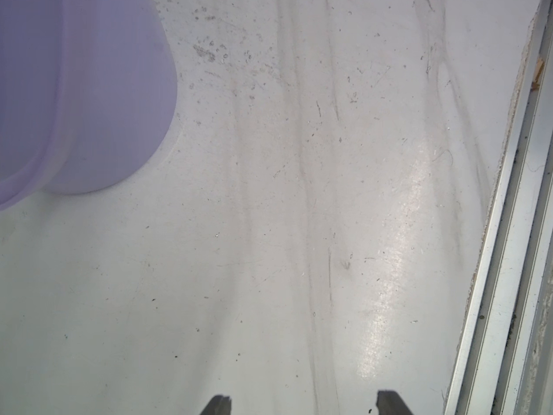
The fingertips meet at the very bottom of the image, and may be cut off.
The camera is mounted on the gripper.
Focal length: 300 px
Q1. The rail at (520, 247): still ahead of the fingertips after they advance 0.31 meters in the direction they face? Yes or no?
A1. No

Q2. How should I move, left or right, to get my gripper in line with the rail at (520, 247)?
A2. Right

